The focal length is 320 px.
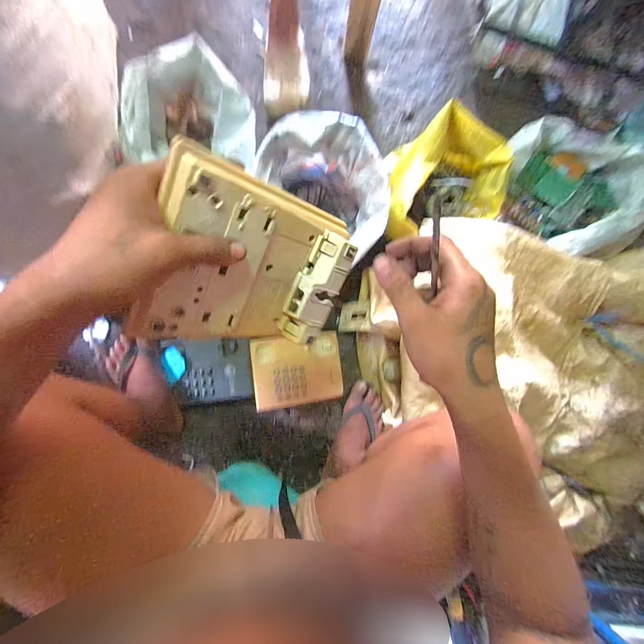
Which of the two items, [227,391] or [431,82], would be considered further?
[431,82]

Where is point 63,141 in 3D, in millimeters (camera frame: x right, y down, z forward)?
(-425, -297, 522)

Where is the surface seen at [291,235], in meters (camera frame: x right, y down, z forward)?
(-0.027, -0.078, 0.284)

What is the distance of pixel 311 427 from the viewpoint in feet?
2.445

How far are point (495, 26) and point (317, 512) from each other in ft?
3.829

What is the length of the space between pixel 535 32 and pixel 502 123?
0.211 metres

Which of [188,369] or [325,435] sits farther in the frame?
[325,435]

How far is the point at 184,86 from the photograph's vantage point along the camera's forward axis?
22.46 inches

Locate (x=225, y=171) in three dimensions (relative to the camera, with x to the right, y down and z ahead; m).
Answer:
(-0.069, -0.107, 0.227)

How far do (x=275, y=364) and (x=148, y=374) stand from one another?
262 mm

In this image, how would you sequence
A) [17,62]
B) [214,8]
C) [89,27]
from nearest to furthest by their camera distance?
[17,62]
[89,27]
[214,8]

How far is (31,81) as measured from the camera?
44.3 cm

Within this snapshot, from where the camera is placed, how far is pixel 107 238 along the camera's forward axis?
0.193 m

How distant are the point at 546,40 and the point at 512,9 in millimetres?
113

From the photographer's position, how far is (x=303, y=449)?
0.738 metres

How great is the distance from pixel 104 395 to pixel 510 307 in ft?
2.188

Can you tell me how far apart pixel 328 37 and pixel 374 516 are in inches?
42.88

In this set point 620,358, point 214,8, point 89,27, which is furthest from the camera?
point 214,8

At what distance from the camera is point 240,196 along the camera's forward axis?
0.235 meters

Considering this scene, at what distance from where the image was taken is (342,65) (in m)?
0.837

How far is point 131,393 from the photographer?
2.127ft

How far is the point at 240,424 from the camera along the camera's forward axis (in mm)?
736

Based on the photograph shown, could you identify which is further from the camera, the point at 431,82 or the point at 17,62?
the point at 431,82
